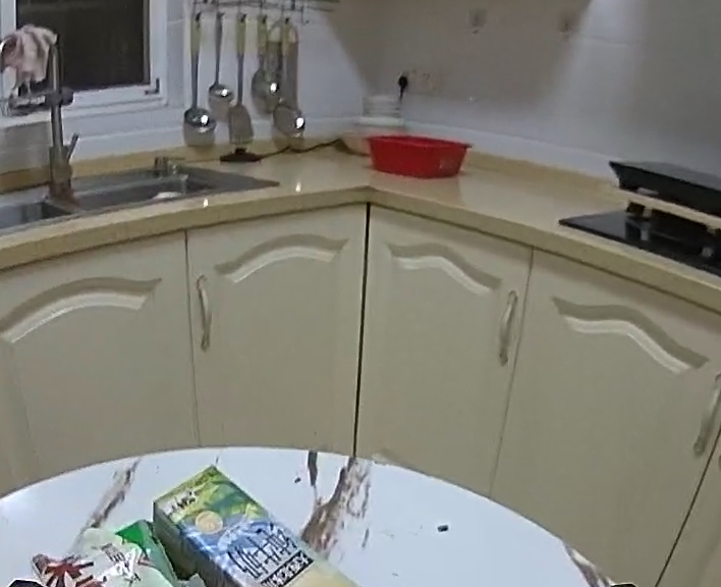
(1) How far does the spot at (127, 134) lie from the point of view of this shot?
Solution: Its depth is about 153.1 centimetres.
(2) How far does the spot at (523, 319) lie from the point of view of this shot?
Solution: Its depth is about 111.9 centimetres.
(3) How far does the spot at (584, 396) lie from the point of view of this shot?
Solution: Its depth is about 105.4 centimetres.
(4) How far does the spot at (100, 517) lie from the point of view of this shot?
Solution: Its depth is about 42.9 centimetres.
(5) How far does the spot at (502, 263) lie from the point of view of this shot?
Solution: Its depth is about 113.1 centimetres.
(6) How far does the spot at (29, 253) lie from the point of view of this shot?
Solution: Its depth is about 85.2 centimetres.
